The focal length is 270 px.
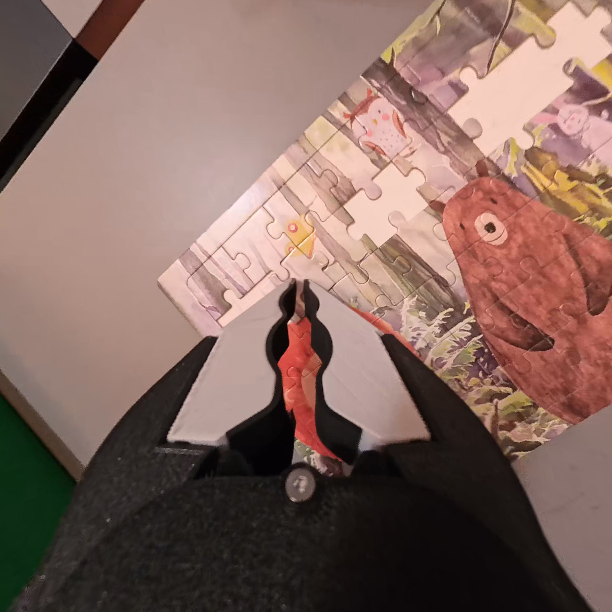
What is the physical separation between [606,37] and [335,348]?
194 mm

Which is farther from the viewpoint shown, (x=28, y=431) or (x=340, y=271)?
(x=28, y=431)

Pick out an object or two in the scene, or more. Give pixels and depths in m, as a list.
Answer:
- jigsaw puzzle (418,251): 0.149 m

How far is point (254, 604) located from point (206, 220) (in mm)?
167

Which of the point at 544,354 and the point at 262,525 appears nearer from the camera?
the point at 262,525

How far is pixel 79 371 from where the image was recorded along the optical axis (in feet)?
0.622

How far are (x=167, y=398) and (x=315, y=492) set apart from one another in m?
0.045

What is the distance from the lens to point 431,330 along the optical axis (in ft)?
0.501

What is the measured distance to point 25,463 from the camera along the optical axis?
7.23 inches

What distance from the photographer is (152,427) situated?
0.212ft

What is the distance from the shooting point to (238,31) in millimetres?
152

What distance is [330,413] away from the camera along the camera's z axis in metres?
0.070

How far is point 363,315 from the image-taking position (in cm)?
15.7

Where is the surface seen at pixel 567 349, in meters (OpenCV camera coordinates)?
(0.138, 0.023, 0.143)

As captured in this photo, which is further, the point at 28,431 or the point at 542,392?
the point at 28,431

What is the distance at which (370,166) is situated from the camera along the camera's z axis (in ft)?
0.488

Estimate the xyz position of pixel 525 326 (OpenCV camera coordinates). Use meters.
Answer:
(0.117, 0.011, 0.145)

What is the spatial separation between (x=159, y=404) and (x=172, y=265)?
0.122 metres
